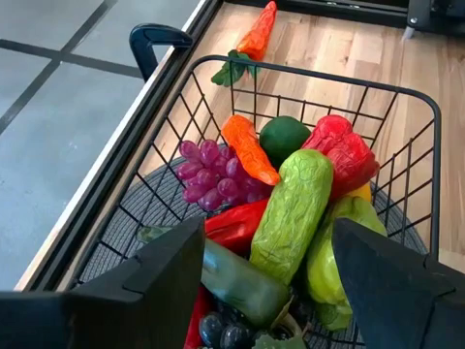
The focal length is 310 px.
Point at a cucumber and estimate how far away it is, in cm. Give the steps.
Location: (300, 193)
Edge pixels: (268, 205), (317, 223)
Size in the image = √((317 − 268)² + (223 − 205)²) = 52 px
Physical size ≈ 3.8 cm
Distance = focal length × physical size ÷ size in the image = 310 × 3.8 ÷ 52 = 22.7 cm
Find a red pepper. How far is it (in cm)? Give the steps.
Location: (333, 140)
Edge pixels: (320, 120), (357, 187)
Size in the image = √((357 − 320)² + (187 − 120)²) = 77 px
Physical size ≈ 6.6 cm
Distance = focal length × physical size ÷ size in the image = 310 × 6.6 ÷ 77 = 26.6 cm
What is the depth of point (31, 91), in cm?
163.7
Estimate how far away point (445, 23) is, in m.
0.450
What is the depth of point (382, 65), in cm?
44.9
